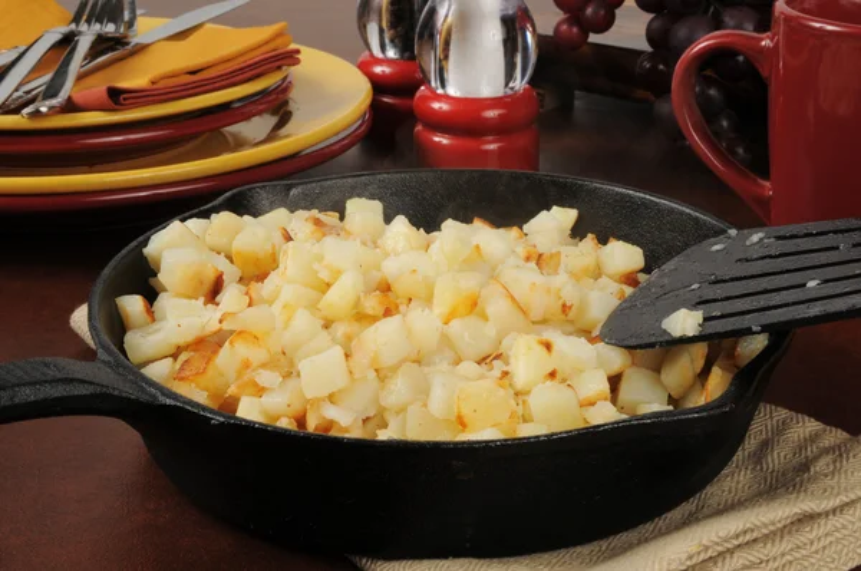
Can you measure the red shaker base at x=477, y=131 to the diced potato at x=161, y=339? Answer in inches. About 10.6 inches.
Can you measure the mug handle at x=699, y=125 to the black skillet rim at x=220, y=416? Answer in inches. About 12.5 inches.
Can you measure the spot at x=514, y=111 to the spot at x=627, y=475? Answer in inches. About 13.0 inches.
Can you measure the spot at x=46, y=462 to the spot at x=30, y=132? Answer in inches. About 8.8 inches.
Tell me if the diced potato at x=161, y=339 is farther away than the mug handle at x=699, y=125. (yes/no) No.
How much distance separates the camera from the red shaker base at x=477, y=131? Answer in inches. About 34.1 inches.
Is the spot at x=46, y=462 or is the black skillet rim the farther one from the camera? The spot at x=46, y=462.
